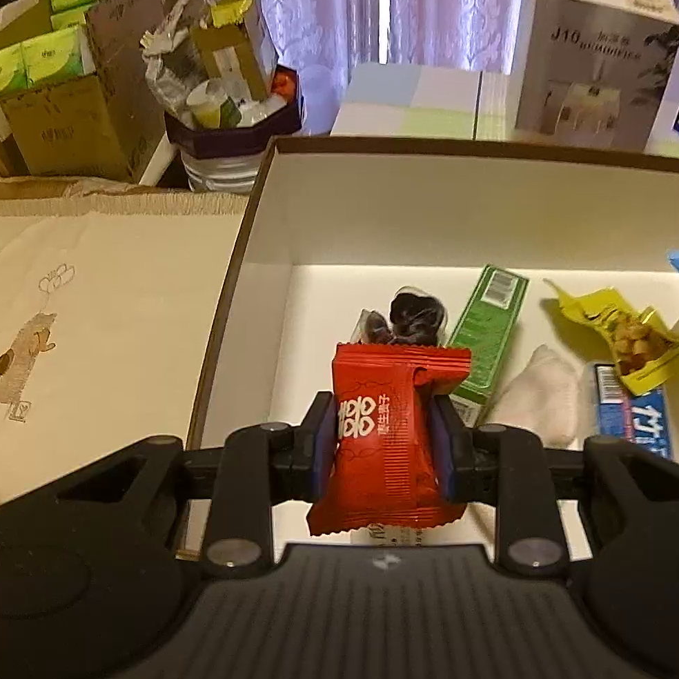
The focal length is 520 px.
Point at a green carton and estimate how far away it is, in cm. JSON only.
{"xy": [485, 335], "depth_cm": 25.8}
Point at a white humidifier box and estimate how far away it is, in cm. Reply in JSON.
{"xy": [593, 56], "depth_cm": 37.3}
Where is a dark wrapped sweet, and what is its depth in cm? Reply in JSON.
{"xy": [410, 319], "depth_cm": 31.1}
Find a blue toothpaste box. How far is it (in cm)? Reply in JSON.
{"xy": [635, 416], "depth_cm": 26.8}
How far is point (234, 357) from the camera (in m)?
0.23
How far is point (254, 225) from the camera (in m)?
0.26
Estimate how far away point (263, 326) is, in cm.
28.8
